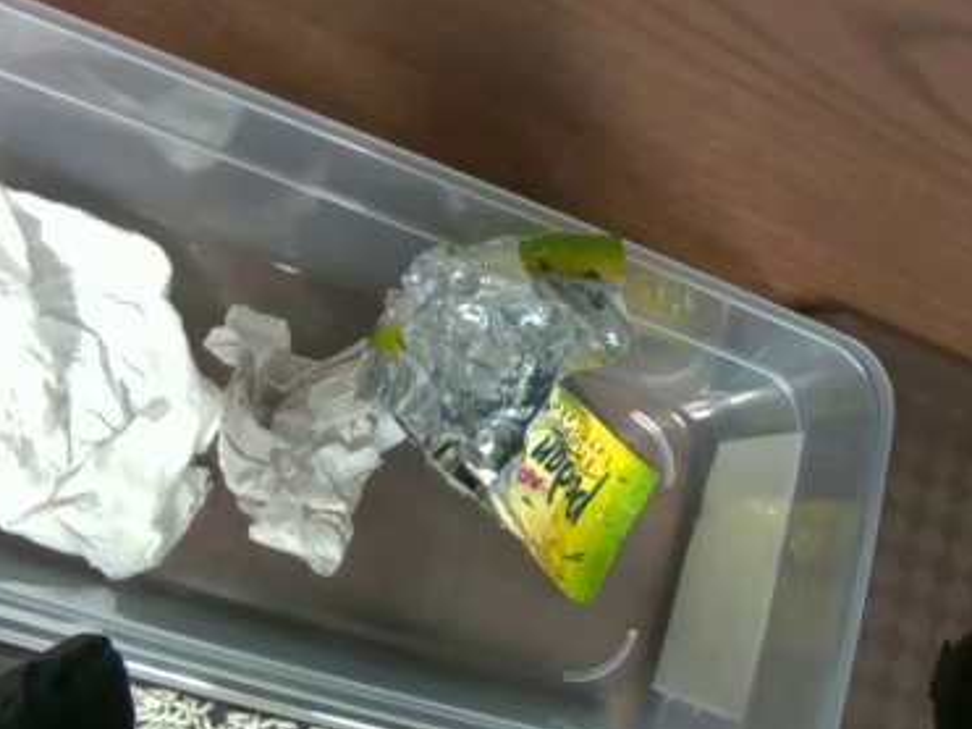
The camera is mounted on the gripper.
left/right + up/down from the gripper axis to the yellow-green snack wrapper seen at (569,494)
right by 1 cm; down by 9 cm
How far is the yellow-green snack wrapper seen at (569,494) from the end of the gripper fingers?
20 cm
